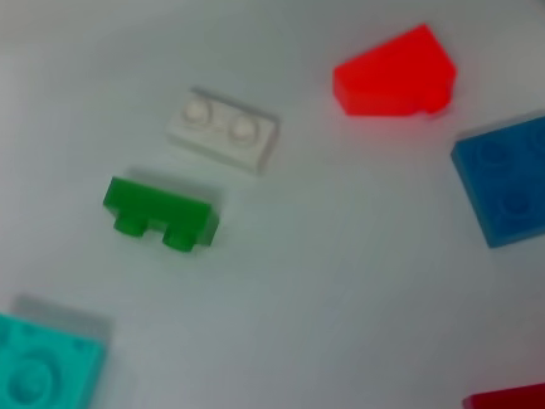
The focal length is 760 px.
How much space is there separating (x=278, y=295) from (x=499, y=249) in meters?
0.06

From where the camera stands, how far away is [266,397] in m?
0.21

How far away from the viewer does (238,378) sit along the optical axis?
214 millimetres

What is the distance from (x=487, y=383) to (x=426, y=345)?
1.8cm

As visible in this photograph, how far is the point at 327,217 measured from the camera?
0.748ft

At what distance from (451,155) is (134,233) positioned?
9.8 cm

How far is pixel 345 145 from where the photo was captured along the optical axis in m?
0.24

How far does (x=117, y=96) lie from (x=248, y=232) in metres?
0.07

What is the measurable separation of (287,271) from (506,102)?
0.09 metres

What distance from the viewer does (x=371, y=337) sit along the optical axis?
0.21m

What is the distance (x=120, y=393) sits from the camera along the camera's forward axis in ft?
0.70

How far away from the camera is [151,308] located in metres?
0.22

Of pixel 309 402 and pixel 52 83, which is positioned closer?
pixel 309 402

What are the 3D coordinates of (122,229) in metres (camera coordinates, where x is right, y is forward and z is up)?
(-0.044, 0.223, -0.007)

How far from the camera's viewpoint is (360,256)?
22.3cm

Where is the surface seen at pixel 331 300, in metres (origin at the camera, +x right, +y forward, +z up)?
(0.017, 0.219, -0.027)

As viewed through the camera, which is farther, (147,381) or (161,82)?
(161,82)

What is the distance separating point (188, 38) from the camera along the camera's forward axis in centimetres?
25.4

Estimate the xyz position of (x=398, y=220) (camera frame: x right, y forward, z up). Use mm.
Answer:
(37, 226, -5)

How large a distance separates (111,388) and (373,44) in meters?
0.13

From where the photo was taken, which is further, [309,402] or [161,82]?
[161,82]
